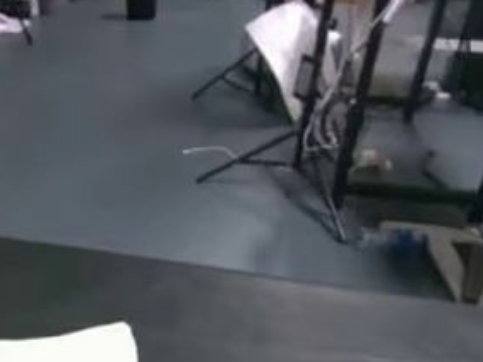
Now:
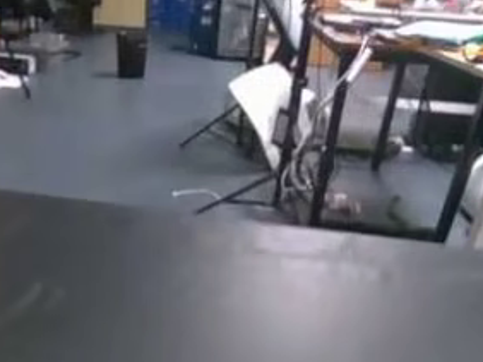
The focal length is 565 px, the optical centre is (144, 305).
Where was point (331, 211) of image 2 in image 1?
[359, 170]
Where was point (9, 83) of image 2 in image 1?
[9, 27]
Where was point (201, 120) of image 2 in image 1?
[215, 67]
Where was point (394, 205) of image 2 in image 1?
[429, 161]
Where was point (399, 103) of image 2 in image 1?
[438, 44]
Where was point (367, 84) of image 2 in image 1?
[400, 22]
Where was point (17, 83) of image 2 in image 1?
[18, 27]
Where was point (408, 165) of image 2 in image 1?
[444, 114]
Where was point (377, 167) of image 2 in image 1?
[410, 117]
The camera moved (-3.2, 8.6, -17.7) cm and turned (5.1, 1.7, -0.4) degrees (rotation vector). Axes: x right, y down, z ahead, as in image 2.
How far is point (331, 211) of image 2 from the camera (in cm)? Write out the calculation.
Match in image 1: (359, 170)
Lens distortion: small
Without the rotation = (359, 170) rotated by (-5.1, -1.7, 0.4) degrees = (337, 225)
Parallax in y = 225 - 211 = 14 px
Pixels from centre = 225 - 305 = -80 px
Depth = (focal length × move down - pixels from centre × move ahead) / parallax = (565 × 8.6 - (-80) × (-17.7)) / 14 = (4859 - 1416) / 14 = 3443 / 14 = 245.9 cm
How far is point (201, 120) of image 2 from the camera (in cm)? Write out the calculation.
Match in image 1: (215, 67)
Lens distortion: small
Without the rotation = (215, 67) rotated by (-5.1, -1.7, 0.4) degrees = (197, 125)
Parallax in y = 125 - 120 = 5 px, too small to triangulate
Depth ≈ 377.4 cm
